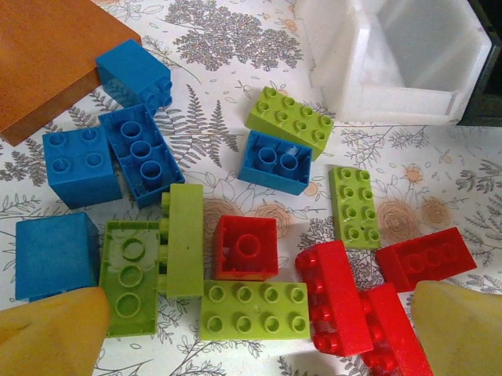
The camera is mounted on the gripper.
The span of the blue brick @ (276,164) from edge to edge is 4.8 cm.
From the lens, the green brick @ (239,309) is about 17.2 cm away.
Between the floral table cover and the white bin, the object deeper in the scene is the white bin.
